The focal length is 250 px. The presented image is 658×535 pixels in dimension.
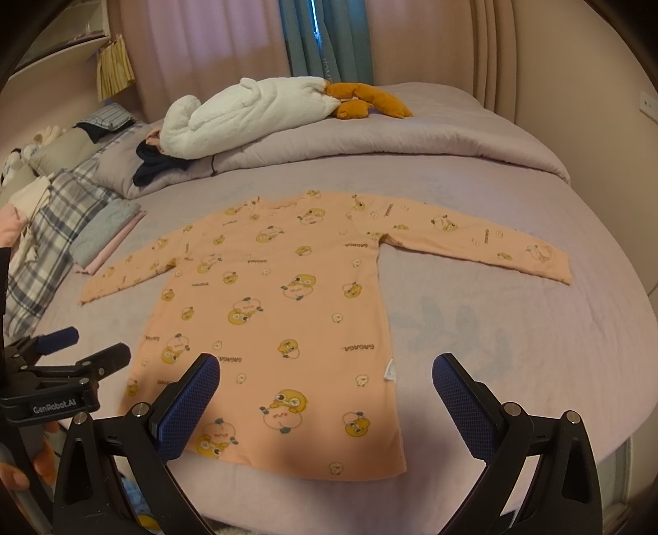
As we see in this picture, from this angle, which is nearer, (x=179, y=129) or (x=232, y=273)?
(x=232, y=273)

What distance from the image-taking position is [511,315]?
0.562 ft

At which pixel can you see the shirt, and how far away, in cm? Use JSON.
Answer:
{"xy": [280, 296], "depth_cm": 22.3}

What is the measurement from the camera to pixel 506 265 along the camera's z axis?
206 mm

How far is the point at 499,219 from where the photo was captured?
0.27m

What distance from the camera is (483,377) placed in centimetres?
14.4

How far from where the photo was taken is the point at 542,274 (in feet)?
0.62

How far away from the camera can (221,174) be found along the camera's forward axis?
0.56 m

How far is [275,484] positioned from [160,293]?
0.24 m

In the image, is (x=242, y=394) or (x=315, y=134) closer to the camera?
(x=242, y=394)

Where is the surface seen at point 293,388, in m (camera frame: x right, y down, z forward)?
(-0.024, 0.065, 0.159)

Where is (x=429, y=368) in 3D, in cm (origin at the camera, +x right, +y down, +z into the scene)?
(6.6, 5.3, 15.7)

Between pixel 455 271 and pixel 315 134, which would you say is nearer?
pixel 455 271

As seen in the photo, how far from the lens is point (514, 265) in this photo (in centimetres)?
20.3

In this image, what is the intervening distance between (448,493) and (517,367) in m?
0.10

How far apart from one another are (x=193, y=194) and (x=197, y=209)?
10.3 cm

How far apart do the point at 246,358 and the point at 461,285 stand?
0.607 ft

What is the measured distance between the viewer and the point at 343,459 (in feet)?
0.40
